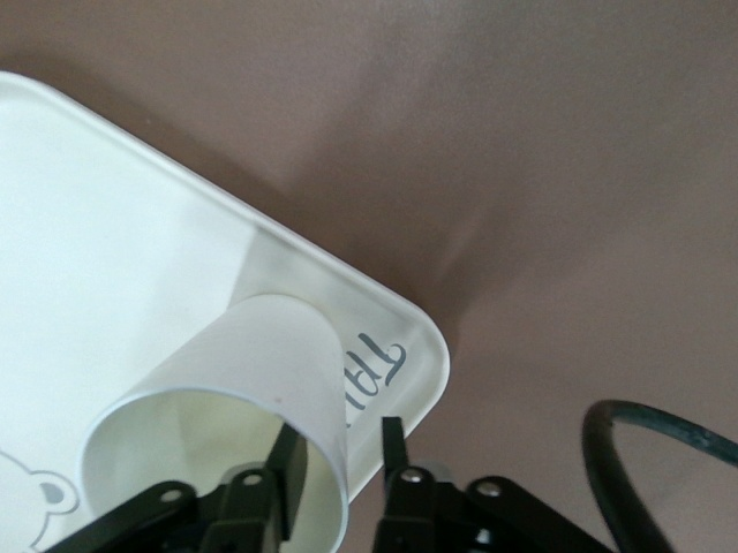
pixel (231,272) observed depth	188 mm
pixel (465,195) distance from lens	179 mm
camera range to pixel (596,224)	181 mm
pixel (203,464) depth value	157 mm
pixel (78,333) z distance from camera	202 mm
